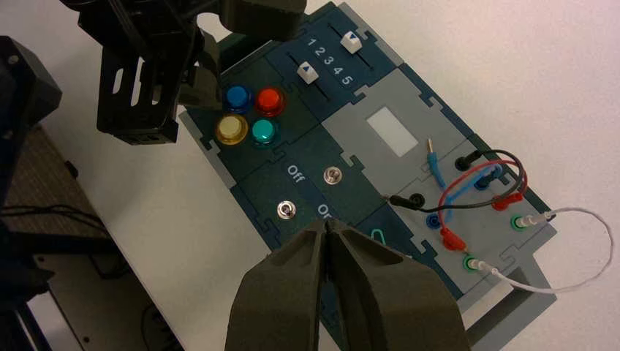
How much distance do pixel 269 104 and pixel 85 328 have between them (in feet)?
1.391

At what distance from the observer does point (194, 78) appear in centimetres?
23.1

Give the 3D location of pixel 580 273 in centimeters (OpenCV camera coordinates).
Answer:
(28.9, 10.3, 32.6)

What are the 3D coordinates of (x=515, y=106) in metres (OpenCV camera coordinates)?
(0.255, -0.086, 0.378)

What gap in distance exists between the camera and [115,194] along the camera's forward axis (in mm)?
389

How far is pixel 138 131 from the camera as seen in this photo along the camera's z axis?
20.3 centimetres

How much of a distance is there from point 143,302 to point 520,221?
0.643m

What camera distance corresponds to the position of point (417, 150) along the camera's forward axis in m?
0.288

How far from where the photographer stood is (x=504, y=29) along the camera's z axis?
404 mm

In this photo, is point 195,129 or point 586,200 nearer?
point 195,129

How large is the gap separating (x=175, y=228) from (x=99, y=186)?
121 millimetres

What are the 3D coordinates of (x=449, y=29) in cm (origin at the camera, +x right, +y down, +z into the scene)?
(18.9, -19.7, 41.2)

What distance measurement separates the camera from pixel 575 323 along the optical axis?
1.032ft

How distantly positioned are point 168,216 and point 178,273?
0.228ft

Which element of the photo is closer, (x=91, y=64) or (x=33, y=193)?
(x=91, y=64)

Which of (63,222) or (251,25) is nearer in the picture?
(251,25)

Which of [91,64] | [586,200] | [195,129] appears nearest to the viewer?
[195,129]

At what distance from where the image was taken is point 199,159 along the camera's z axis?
0.390 meters

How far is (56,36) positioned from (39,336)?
417 mm

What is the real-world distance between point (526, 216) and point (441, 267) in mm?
86

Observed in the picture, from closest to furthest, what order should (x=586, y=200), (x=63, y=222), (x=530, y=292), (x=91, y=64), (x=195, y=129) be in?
(x=530, y=292), (x=195, y=129), (x=586, y=200), (x=91, y=64), (x=63, y=222)

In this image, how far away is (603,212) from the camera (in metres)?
0.339

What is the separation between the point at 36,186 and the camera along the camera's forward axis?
125.8 cm
